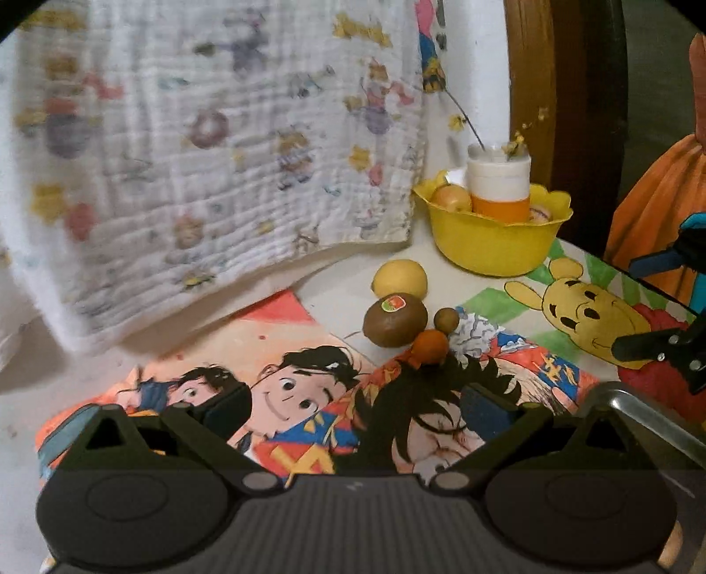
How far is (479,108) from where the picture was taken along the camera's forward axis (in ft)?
1.487

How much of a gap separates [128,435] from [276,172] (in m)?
0.274

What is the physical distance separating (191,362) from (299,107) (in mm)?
281

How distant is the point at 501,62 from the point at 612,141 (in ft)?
0.943

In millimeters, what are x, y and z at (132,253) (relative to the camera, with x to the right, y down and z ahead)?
(-177, -42, 211)

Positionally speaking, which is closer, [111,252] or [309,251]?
[111,252]

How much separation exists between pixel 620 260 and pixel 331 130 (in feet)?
2.165

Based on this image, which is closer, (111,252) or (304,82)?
(111,252)

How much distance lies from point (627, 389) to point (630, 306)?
18.6 centimetres

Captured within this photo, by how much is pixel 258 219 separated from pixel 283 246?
4.1 centimetres

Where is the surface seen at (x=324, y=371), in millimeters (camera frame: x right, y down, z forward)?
(-30, 62, 306)

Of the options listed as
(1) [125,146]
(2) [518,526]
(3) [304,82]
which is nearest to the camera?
(2) [518,526]

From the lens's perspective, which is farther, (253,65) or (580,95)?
(580,95)

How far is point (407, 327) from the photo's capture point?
0.298m

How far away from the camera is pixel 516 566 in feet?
0.107

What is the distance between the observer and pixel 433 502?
2.03 inches

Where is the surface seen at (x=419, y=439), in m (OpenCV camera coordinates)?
(0.049, 0.103, 0.236)

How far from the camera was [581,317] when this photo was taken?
32.9 centimetres

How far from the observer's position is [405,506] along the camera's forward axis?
0.051 metres

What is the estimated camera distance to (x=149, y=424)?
8.1cm

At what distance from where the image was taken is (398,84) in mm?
303

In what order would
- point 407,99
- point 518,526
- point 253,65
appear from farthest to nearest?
1. point 407,99
2. point 253,65
3. point 518,526

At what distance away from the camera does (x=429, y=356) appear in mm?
291
